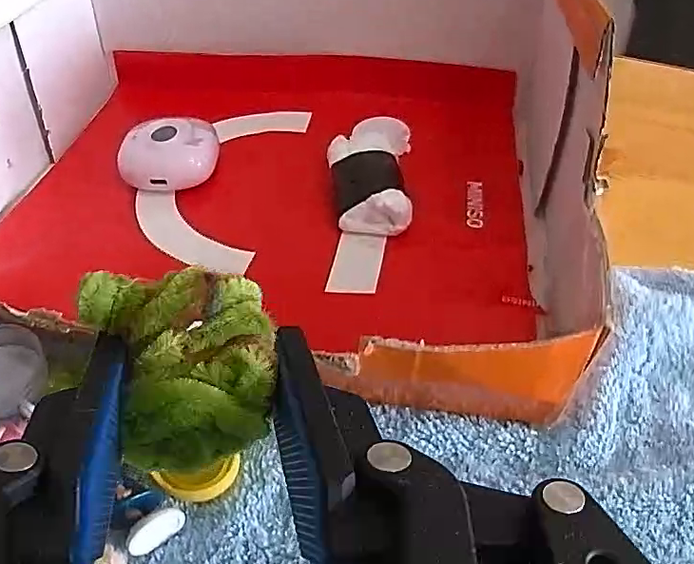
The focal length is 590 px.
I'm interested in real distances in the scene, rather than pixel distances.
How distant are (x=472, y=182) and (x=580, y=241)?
91 mm

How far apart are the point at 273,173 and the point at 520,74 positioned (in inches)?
6.03

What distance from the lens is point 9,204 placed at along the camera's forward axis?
274 millimetres

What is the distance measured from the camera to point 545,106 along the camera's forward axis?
0.277 meters

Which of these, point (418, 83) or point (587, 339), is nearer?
point (587, 339)

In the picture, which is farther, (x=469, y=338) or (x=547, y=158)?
(x=547, y=158)

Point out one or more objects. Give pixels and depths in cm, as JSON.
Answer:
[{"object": "fuzzy green toy", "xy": [195, 367], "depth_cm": 10.2}]

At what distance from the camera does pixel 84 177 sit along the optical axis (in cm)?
29.2

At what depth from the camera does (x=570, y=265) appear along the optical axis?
0.702 ft

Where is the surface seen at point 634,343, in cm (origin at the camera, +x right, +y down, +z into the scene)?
(11.8, 2.8, 21.8)

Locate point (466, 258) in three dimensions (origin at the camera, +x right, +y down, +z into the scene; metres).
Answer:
(0.052, -0.009, 0.251)

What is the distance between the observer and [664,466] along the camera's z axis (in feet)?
0.606

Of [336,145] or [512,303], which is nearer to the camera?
[512,303]

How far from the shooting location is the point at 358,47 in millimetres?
321

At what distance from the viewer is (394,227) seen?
257mm

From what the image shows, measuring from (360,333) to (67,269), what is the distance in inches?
5.21

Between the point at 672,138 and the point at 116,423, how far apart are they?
0.373 m

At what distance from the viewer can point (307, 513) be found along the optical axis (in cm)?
8.3
